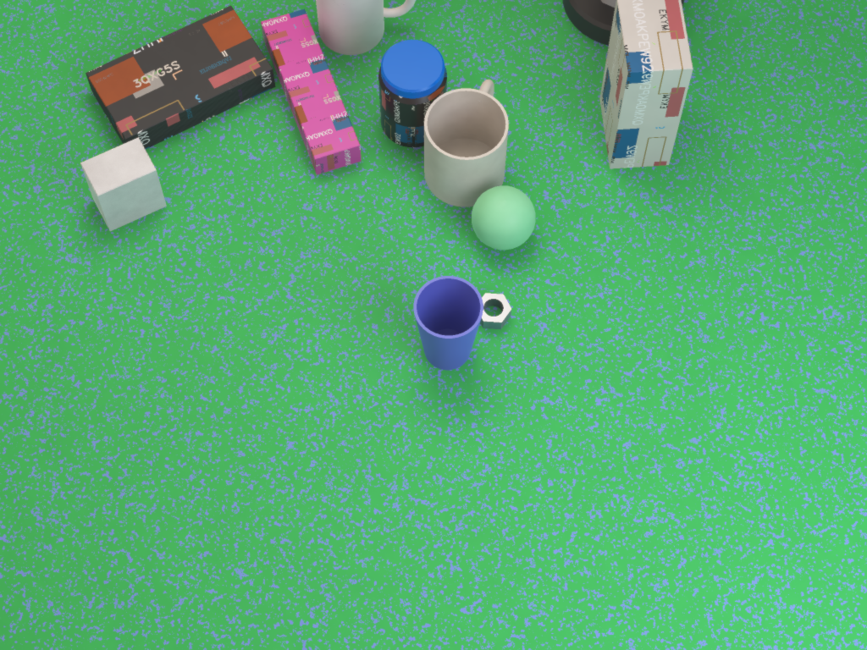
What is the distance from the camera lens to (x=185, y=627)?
5.120ft

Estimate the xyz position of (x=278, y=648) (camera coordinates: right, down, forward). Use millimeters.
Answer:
(-146, 304, 1552)

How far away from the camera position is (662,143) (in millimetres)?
1741

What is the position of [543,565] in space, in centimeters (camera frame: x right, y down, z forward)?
(10.6, 23.1, 158.8)

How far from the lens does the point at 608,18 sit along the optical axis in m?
1.82

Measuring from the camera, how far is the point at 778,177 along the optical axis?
177.7 centimetres

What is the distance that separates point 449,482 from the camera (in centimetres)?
162.4

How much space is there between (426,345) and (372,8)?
397 millimetres

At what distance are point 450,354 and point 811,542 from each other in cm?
39.4

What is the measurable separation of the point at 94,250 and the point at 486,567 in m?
0.53

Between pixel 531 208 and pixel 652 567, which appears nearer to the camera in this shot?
pixel 652 567

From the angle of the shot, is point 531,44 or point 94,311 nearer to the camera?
point 94,311

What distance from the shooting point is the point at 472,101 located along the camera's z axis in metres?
1.73

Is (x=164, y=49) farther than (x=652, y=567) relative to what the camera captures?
Yes

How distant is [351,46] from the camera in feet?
6.00

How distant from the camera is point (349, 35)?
1810 mm

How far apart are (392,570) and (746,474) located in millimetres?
361
